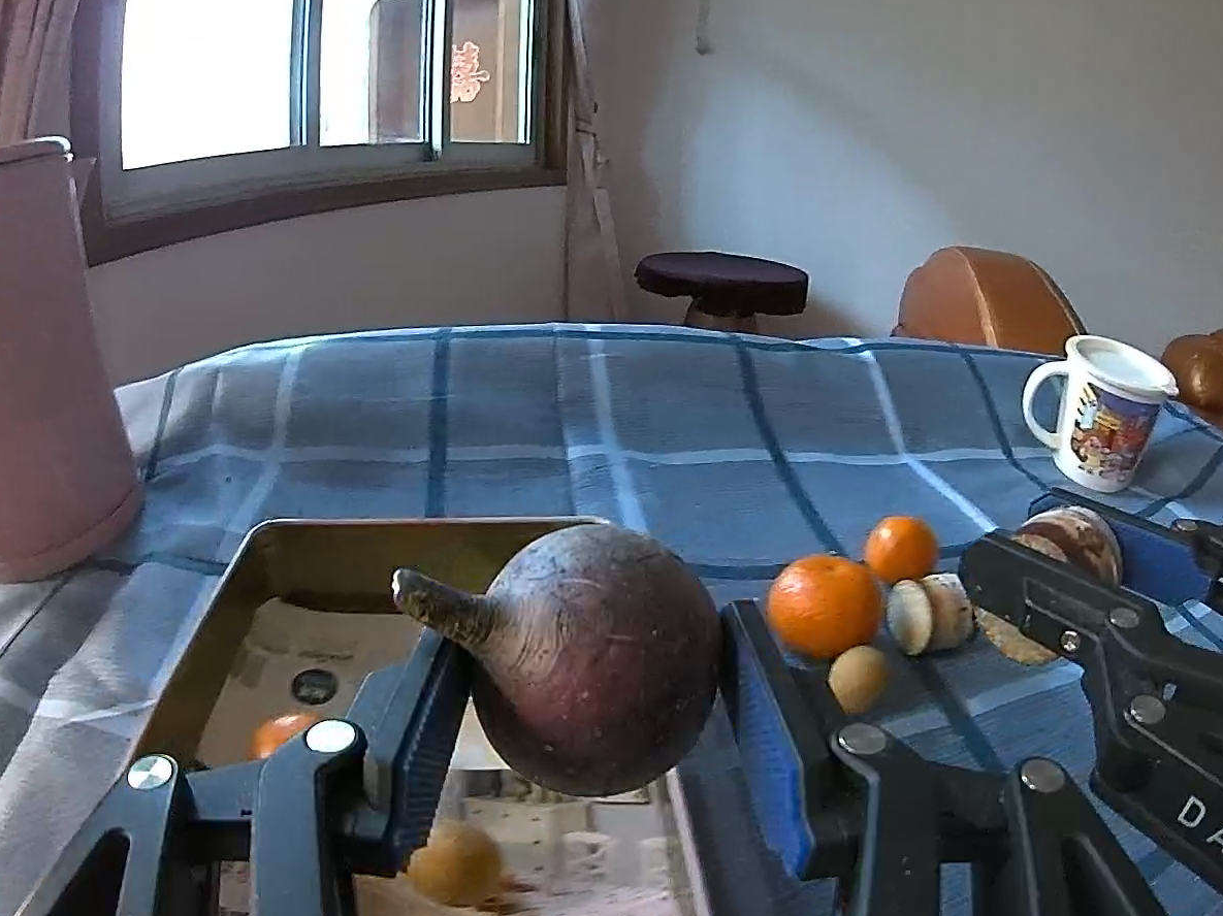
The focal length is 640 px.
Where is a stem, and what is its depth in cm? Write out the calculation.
Position in the image: (460, 617)
Endpoints: (392, 582), (492, 632)
Size in the image = √((492 - 392)² + (632 - 582)²) = 112 px
Real size ≈ 1.9 cm
Depth = focal length · real size / size in the image = 640 · 1.9 / 112 = 10.9 cm
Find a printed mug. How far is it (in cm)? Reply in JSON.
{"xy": [1114, 394], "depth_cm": 33.6}
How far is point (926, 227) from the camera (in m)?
2.149
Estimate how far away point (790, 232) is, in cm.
239.3
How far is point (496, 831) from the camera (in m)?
0.167
